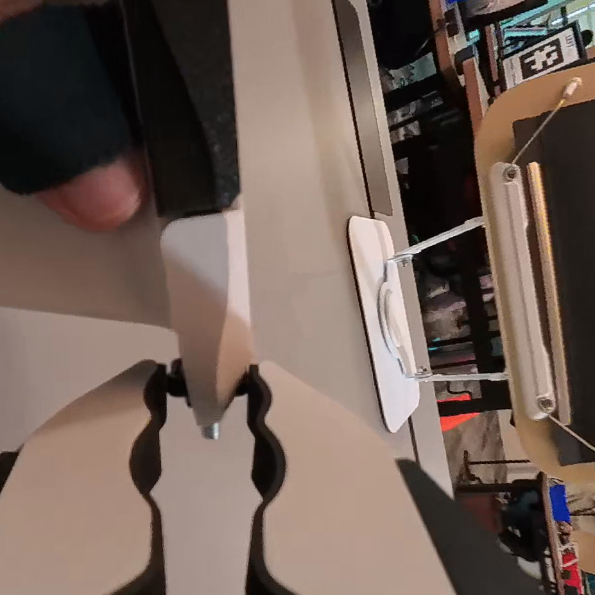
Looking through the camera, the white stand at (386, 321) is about 578 mm away.
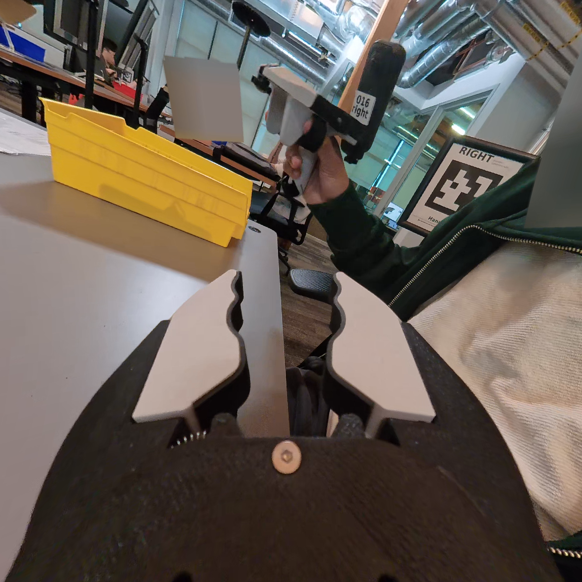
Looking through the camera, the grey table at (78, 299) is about 207 mm away.
